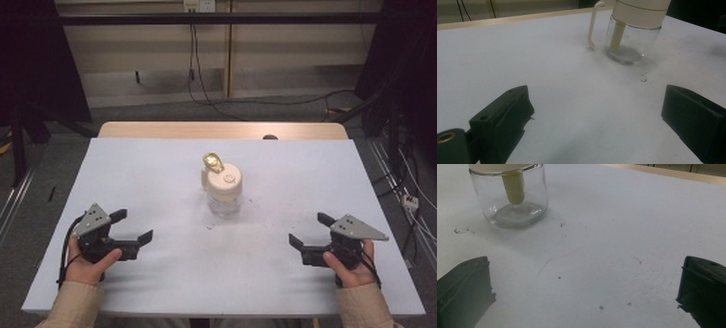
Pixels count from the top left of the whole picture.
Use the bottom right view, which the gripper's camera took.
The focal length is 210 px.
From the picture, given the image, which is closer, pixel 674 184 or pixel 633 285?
pixel 633 285

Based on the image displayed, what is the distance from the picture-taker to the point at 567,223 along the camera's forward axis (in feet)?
0.837

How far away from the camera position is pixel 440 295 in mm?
57

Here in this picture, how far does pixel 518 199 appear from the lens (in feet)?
0.753

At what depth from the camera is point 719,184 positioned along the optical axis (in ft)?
1.117

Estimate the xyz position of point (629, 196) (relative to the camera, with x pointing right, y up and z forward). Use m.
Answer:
(0.069, 0.072, 0.312)

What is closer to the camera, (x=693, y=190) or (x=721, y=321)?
(x=721, y=321)

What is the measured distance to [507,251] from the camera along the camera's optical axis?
0.214 m

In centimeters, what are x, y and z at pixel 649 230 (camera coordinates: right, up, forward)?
(7.6, 1.8, 24.2)

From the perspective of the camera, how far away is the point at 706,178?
40.4cm

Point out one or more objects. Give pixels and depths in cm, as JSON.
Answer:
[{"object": "jar", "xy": [511, 198], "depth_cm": 22.6}]

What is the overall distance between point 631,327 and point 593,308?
30mm

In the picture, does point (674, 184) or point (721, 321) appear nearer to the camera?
point (721, 321)

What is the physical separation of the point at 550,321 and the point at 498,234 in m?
0.136

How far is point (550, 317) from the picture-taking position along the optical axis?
153 mm

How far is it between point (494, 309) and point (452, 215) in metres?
0.185

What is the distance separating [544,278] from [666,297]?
103 mm

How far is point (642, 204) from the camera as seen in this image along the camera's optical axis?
292 mm
